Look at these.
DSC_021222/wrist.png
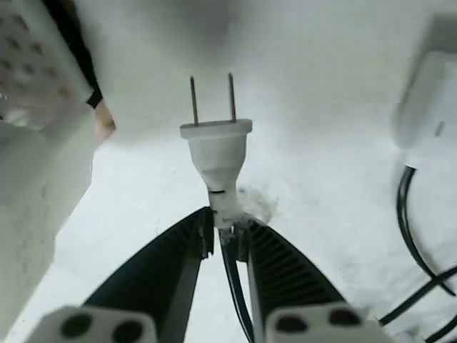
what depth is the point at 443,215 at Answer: 21.5 cm
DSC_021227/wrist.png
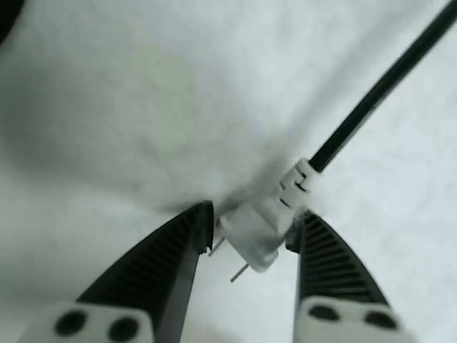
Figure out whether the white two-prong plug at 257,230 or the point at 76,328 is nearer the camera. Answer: the point at 76,328
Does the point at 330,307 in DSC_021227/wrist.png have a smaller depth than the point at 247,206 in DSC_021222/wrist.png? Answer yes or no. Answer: yes
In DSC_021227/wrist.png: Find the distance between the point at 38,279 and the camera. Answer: 13.9 cm
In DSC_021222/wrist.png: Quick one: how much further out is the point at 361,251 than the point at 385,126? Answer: 4.6 cm
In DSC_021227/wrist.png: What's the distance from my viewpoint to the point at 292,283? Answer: 13.9 cm
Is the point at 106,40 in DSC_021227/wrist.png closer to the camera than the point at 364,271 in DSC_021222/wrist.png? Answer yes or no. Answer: yes
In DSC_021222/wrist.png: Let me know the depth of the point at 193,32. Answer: 14.4 cm
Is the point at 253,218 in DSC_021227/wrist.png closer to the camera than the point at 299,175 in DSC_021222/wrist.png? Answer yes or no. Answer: yes
